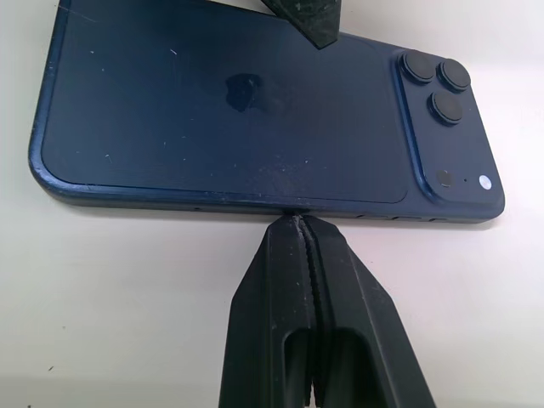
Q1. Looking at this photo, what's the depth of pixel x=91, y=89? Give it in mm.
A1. Depth: 87mm.

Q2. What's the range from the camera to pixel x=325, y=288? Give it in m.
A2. Depth: 0.063m.

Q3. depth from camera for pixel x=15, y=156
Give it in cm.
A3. 8.7cm.

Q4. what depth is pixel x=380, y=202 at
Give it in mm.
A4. 105mm or so.

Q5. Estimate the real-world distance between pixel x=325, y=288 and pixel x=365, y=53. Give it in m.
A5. Just about 0.100m.

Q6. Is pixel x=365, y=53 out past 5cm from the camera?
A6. yes

